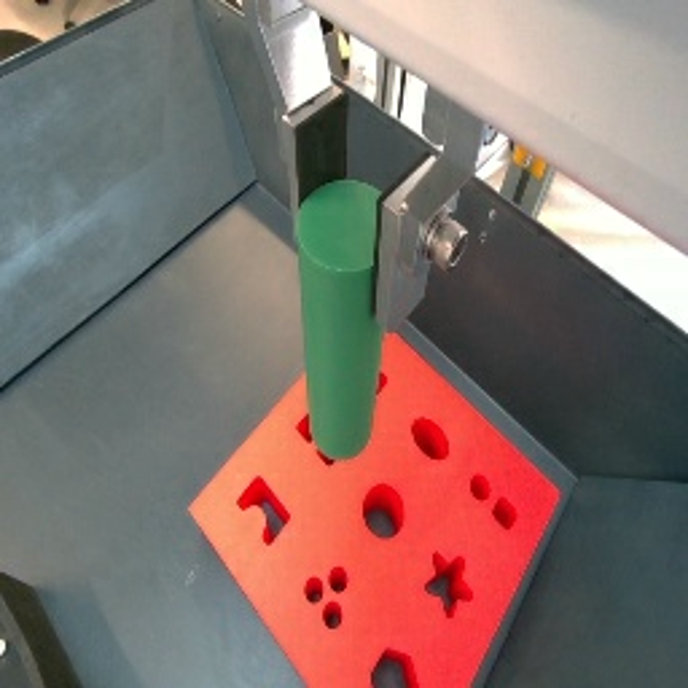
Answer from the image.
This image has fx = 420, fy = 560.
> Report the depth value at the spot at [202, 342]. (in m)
Approx. 0.483 m.
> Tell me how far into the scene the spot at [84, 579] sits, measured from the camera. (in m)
Approx. 0.374 m.
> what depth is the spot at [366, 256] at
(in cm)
Approx. 13.1 cm.
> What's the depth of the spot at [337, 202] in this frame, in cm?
Approx. 14.4 cm.
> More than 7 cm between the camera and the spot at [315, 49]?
Yep.
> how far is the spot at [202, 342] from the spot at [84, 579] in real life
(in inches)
Approx. 8.2 in.
